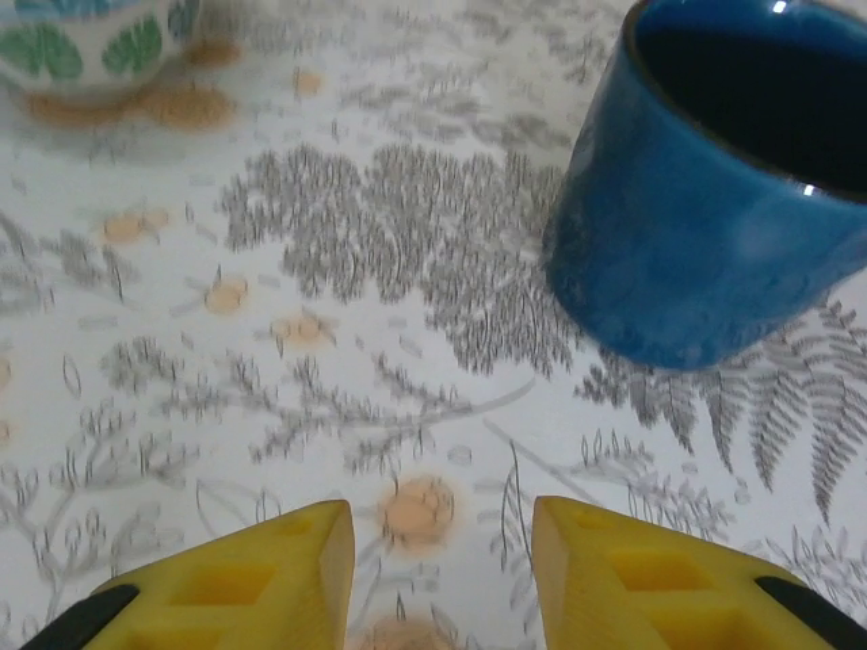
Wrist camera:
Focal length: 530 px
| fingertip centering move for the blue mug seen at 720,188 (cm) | right by 6.0, up by 5.0 |
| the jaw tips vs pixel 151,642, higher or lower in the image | higher |
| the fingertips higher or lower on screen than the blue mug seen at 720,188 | lower |
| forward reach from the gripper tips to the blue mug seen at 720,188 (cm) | 4.6 |
